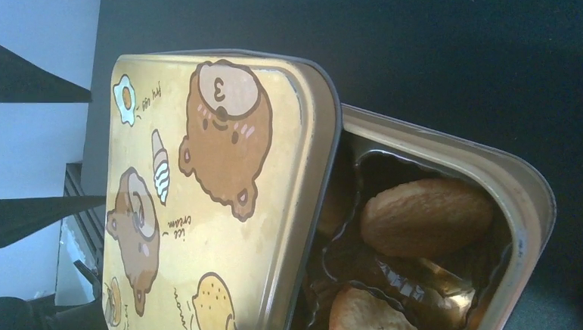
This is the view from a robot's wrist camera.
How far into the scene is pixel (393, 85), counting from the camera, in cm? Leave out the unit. 14.3
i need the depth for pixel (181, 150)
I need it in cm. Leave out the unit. 14.2
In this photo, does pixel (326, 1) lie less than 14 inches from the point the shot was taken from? yes
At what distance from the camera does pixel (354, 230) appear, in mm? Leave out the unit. 110
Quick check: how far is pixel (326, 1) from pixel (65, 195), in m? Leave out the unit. 0.563
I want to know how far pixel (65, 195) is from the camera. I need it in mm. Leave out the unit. 538
